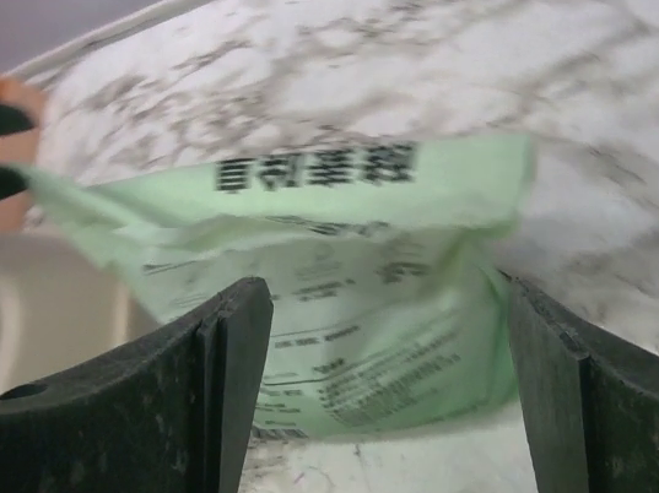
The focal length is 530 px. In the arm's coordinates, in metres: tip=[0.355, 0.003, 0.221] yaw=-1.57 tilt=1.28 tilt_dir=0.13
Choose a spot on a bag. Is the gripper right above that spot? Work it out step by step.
Bag: at (361, 225)
Spot straight below the gripper: (536, 365)
Gap right in the picture ≈ -0.042 m
Gap up in the picture ≈ 0.047 m
Picture right, in the arm's axes = (cos(yaw), sin(yaw)) = (cos(-1.57), sin(-1.57)) = (0.001, -1.000)
Picture up, in the arm's axes = (-sin(yaw), cos(yaw)) = (1.000, 0.001)
Move = gap right * picture right + gap up * picture up = -0.042 * (0.001, -1.000) + 0.047 * (1.000, 0.001) = (0.047, 0.042) m
Goal = tip + move = (0.355, 0.003) + (0.047, 0.042) = (0.402, 0.045) m
Length of the move = sqrt(0.047^2 + 0.042^2) = 0.063 m
Lined up (within 0.02 m)? 0.063 >= 0.02, so no
